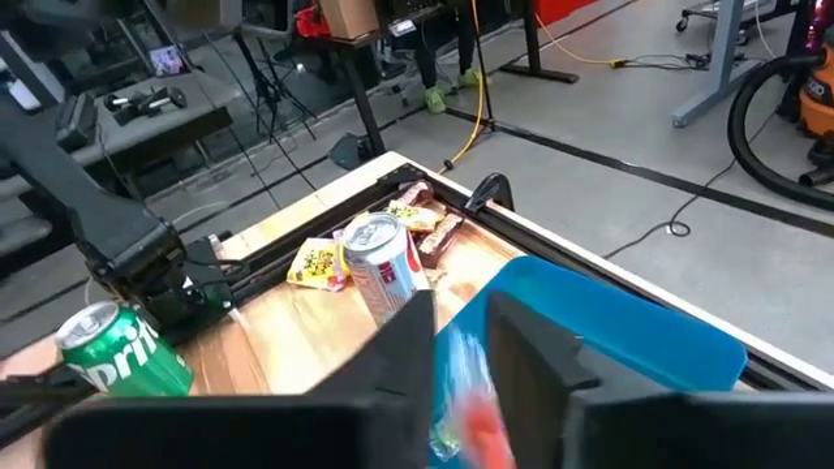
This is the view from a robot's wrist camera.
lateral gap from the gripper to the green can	Left by 291 millimeters.
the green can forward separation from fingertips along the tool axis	218 millimeters.
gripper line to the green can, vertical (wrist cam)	Down by 168 millimeters.
